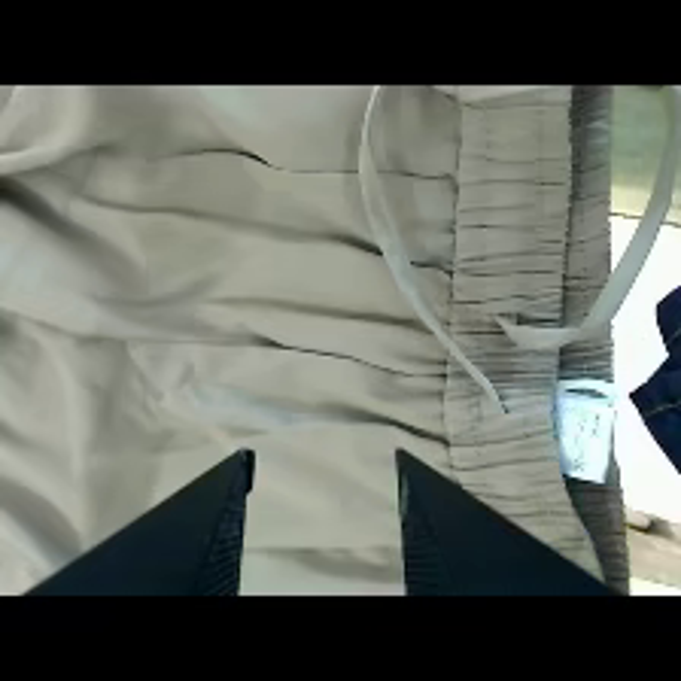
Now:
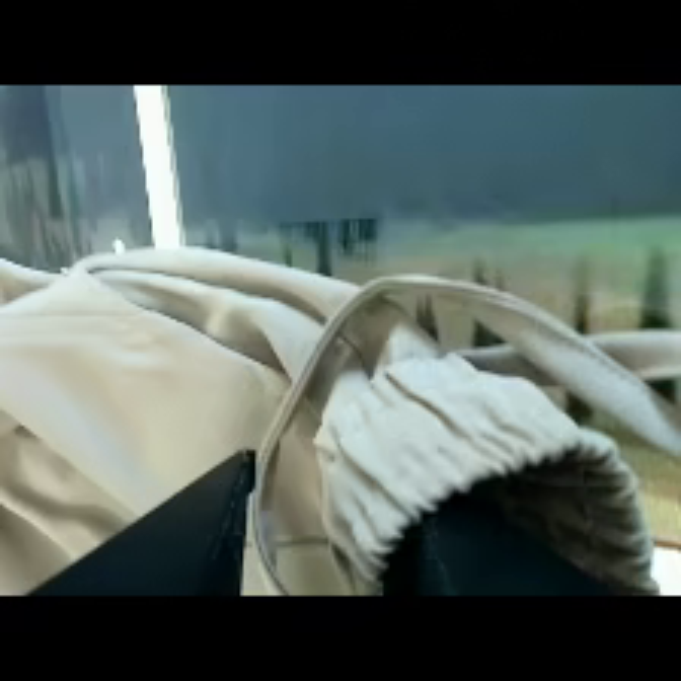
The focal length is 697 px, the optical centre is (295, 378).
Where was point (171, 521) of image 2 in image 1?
on the gripper
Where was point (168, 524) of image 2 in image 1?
on the gripper
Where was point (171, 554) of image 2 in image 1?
on the gripper
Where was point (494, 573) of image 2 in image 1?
on the gripper
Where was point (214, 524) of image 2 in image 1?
on the gripper
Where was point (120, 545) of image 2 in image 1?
on the gripper
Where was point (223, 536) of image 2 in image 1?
on the gripper
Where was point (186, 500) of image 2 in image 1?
on the gripper
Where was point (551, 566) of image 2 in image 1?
on the gripper
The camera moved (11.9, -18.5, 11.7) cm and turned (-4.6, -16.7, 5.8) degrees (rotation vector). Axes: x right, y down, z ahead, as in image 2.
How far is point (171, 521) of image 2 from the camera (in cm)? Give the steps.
Same point in image 1: it moves with the camera, so can't triangulate
Estimated depth: about 12.5 cm
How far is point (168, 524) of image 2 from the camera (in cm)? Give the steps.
Same point in image 1: it moves with the camera, so can't triangulate
Estimated depth: about 12.3 cm
